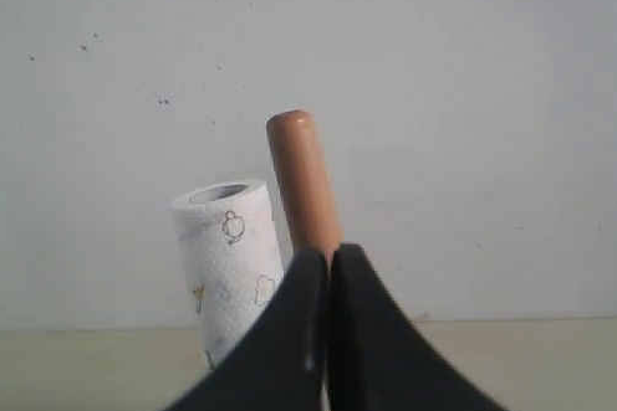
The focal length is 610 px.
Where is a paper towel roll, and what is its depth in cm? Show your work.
Location: (223, 220)
Endpoints: (187, 280), (280, 262)
Span in pixels = √((280 - 187)² + (280 - 262)²) = 95 px
Physical span ≈ 8.0 cm
Depth = focal length · physical span / span in pixels = 610 · 8.0 / 95 = 51.4 cm
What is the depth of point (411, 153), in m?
0.712
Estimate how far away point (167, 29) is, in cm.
76.8
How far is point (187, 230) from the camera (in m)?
0.513
